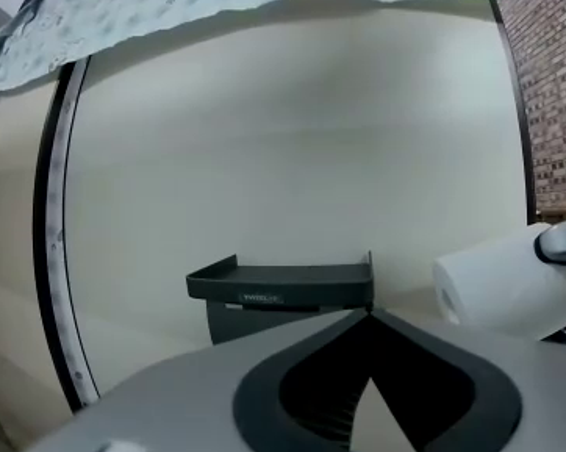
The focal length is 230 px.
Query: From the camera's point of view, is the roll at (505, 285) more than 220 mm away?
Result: no
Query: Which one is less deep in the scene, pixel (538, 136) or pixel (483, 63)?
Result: Going with pixel (483, 63).
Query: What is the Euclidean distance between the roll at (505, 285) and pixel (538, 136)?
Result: Straight line: 2278 mm.
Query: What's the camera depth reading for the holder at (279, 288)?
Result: It's about 196 mm away.
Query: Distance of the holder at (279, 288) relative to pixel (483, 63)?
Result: Around 388 mm.
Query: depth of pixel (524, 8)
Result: 823 mm or so.
